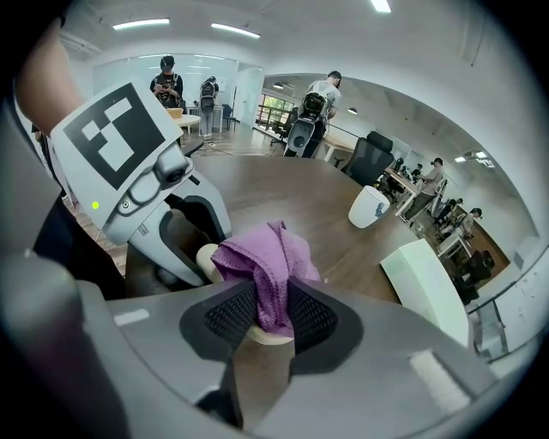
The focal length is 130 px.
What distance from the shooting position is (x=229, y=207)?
0.25 m

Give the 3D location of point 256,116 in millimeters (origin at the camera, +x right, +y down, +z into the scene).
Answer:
(-741, -3901, 4430)

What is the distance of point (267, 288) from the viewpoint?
0.09m

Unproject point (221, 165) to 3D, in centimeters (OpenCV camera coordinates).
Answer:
(-16.4, -14.6, 36.7)

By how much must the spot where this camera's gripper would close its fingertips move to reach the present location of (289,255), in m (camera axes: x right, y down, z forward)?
(0.019, -0.017, 0.001)

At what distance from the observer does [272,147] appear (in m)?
3.19

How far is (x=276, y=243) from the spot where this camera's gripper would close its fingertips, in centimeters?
2.9

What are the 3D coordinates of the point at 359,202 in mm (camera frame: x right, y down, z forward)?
(208, -27, 286)

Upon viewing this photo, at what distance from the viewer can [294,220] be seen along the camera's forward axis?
0.27m

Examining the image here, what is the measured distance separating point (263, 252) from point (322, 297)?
55 mm

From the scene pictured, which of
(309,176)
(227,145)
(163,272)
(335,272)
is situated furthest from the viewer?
(227,145)

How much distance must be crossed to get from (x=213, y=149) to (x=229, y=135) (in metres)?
1.46

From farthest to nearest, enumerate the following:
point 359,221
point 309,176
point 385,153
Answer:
point 385,153, point 309,176, point 359,221

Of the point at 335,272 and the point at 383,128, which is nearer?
the point at 335,272

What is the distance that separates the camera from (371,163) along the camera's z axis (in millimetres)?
1359

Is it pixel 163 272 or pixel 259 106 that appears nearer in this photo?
pixel 163 272

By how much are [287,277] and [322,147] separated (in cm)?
324.8

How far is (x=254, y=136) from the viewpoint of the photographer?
12.369ft

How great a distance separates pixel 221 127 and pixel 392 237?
479.2 centimetres

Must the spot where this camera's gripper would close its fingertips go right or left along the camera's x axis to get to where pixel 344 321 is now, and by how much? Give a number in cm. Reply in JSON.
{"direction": "right", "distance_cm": 4.0}

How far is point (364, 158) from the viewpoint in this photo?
1403 mm

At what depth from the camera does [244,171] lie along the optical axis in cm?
37.0

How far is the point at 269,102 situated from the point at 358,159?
186.33 inches

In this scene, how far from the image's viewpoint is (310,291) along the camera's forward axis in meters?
0.08

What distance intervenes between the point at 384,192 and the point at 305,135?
3062mm

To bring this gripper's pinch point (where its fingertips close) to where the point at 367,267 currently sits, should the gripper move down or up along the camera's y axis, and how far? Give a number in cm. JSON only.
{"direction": "down", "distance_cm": 5.7}

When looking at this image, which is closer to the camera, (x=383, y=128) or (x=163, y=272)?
(x=163, y=272)
